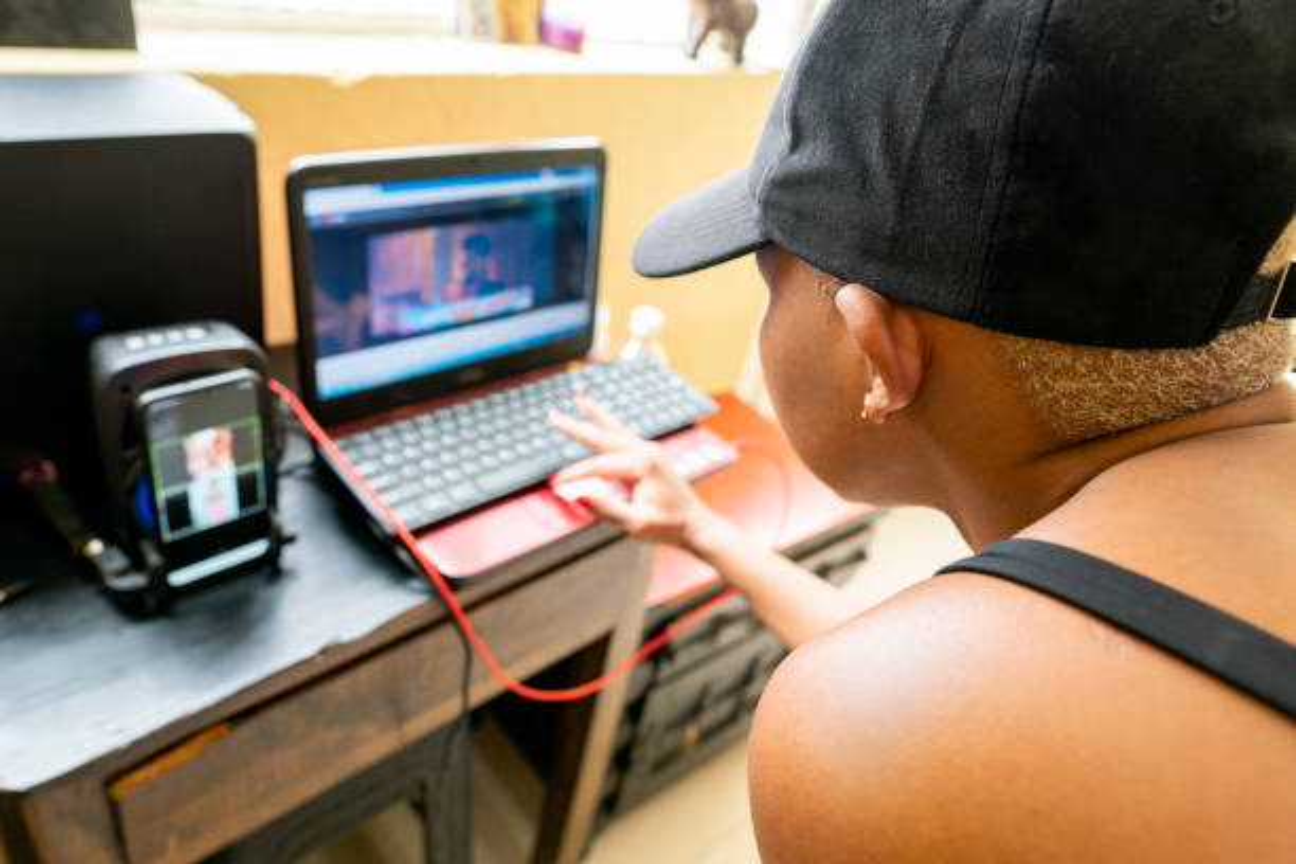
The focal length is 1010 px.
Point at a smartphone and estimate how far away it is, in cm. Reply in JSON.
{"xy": [206, 475], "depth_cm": 74.4}
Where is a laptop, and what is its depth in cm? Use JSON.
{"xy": [458, 320], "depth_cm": 100.3}
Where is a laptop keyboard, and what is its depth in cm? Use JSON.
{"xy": [511, 437], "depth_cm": 96.2}
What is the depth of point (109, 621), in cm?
72.5
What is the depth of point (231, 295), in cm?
82.7
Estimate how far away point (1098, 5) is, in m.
0.525
